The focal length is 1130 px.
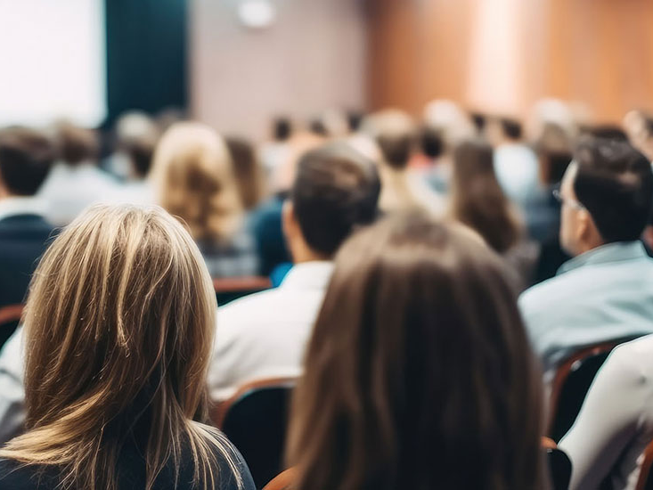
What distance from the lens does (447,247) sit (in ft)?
3.08

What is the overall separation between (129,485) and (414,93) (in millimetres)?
10505

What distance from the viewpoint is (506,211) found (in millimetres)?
4288

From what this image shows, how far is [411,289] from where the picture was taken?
920 mm

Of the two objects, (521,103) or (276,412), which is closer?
(276,412)

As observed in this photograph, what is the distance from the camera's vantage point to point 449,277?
92cm

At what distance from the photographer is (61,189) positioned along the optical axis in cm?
546

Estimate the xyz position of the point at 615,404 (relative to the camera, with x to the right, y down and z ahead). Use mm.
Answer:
(468, 259, 1908)

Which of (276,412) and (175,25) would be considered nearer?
(276,412)

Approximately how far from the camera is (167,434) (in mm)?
1222

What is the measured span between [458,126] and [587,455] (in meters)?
5.23

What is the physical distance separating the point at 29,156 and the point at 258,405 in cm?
206

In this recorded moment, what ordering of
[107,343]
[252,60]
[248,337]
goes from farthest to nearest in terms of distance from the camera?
[252,60], [248,337], [107,343]

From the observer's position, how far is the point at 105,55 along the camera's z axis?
10.6 meters

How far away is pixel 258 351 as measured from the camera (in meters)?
2.36

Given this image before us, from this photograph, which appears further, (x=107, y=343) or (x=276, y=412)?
(x=276, y=412)

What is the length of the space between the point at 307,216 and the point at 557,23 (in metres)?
7.10

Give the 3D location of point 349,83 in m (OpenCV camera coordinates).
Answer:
(0.24, -1.73, 12.22)

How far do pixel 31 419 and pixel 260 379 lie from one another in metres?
0.85

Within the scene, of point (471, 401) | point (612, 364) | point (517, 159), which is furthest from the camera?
point (517, 159)

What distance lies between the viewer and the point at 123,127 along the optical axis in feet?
21.9

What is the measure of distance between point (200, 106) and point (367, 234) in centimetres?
1075

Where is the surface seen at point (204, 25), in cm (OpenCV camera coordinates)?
(-124, -223, 1146)
